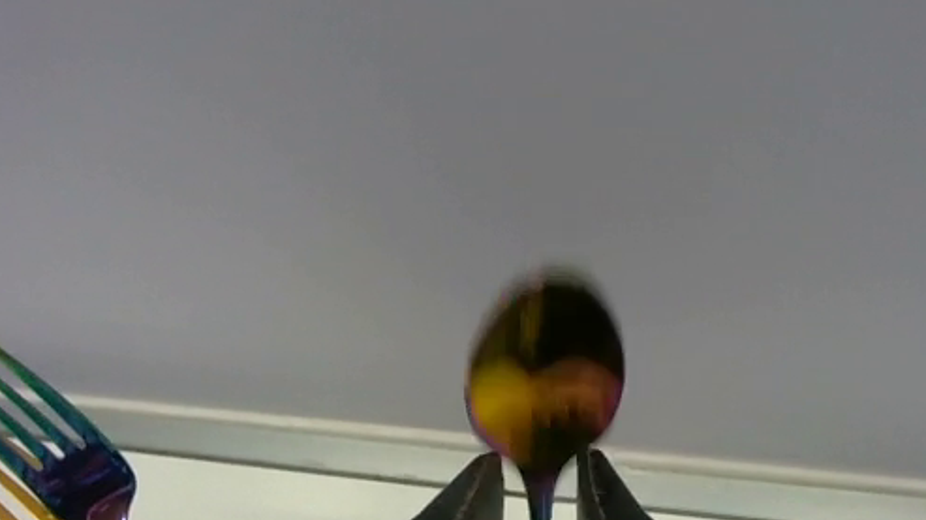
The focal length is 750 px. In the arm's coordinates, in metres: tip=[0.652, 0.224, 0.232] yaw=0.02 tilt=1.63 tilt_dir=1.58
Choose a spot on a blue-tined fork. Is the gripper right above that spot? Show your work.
Blue-tined fork: at (79, 475)
Going straight down, the gripper lands at: (539, 469)
Gap right in the image ≈ -0.132 m
Gap up in the image ≈ 0.032 m
Image right, in the arm's axes = (cos(yaw), sin(yaw)) = (cos(0.02), sin(0.02)) = (1.000, 0.020)
Image up, in the arm's axes = (-sin(yaw), cos(yaw)) = (-0.020, 1.000)
Move = gap right × image right + gap up × image up = -0.132 × (1.000, 0.020) + 0.032 × (-0.020, 1.000) = (-0.133, 0.029) m
Target = tip + move = (0.652, 0.224) + (-0.133, 0.029) = (0.519, 0.253) m
Distance to move = √((-0.133)² + 0.029²) = 0.136 m
Lined up (within 0.02 m)? 0.136 ≥ 0.02, so no
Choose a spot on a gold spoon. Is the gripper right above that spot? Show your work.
Gold spoon: at (547, 359)
Going straight down, the gripper lands at: (539, 469)
Gap right in the image ≈ 0.003 m
Gap up in the image ≈ 0.016 m
Image right, in the arm's axes = (cos(yaw), sin(yaw)) = (cos(0.02), sin(0.02)) = (1.000, 0.020)
Image up, in the arm's axes = (-sin(yaw), cos(yaw)) = (-0.020, 1.000)
Move = gap right × image right + gap up × image up = 0.003 × (1.000, 0.020) + 0.016 × (-0.020, 1.000) = (0.003, 0.016) m
Target = tip + move = (0.652, 0.224) + (0.003, 0.016) = (0.655, 0.240) m
Distance to move = √(0.003² + 0.016²) = 0.016 m
Lined up (within 0.02 m)? 0.016 < 0.02, so yes
